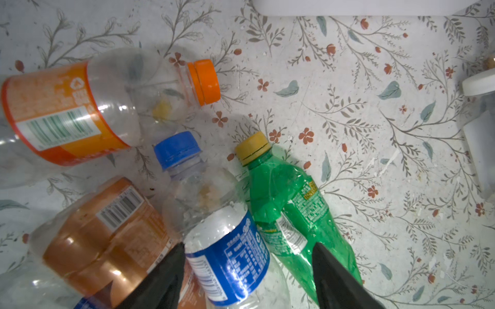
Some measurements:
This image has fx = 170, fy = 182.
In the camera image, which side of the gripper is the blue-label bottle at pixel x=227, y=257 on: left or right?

Left

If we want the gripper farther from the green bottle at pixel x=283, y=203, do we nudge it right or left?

Left

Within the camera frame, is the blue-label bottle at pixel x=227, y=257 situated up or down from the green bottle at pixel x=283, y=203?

Down

